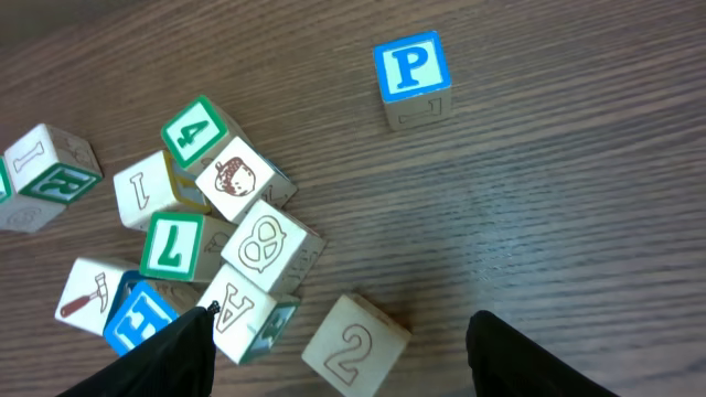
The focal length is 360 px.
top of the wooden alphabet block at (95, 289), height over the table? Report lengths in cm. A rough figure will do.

3 centimetres

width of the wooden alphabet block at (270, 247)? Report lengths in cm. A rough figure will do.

4 centimetres

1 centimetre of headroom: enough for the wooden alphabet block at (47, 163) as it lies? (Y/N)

N

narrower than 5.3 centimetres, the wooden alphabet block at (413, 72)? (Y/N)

Y

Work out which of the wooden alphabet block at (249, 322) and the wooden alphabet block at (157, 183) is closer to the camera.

The wooden alphabet block at (249, 322)

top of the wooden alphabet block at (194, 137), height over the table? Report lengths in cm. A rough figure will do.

3 centimetres

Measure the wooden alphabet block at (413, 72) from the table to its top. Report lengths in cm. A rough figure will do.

3 centimetres

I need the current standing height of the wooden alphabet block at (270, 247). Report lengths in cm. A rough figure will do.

3 centimetres

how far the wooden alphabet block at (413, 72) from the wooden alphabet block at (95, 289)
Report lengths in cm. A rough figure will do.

18 centimetres

